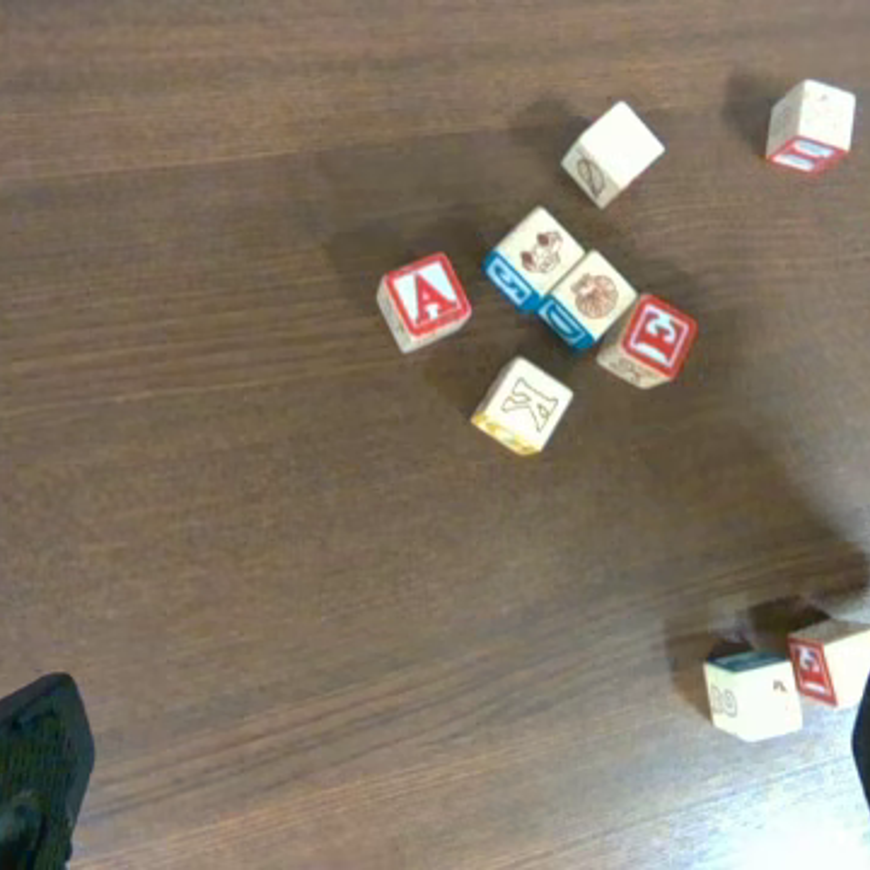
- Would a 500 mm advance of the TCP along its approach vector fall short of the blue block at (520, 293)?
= Nope
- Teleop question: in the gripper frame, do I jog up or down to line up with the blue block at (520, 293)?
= Down
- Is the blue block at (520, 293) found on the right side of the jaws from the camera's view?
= Yep
